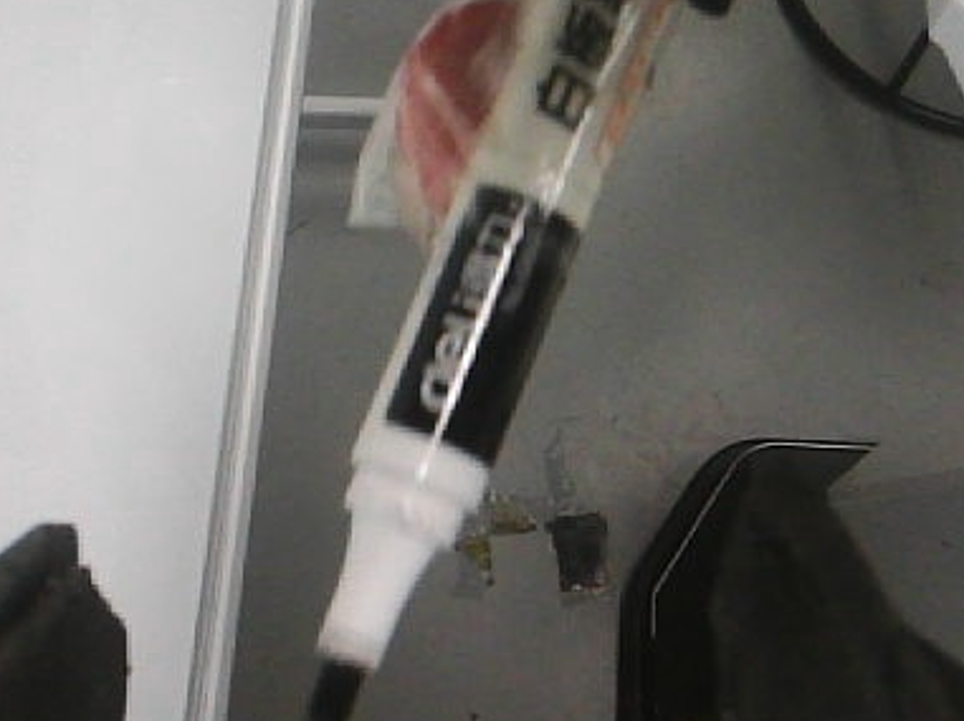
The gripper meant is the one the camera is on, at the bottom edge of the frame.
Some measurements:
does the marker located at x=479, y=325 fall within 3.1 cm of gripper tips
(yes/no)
No.
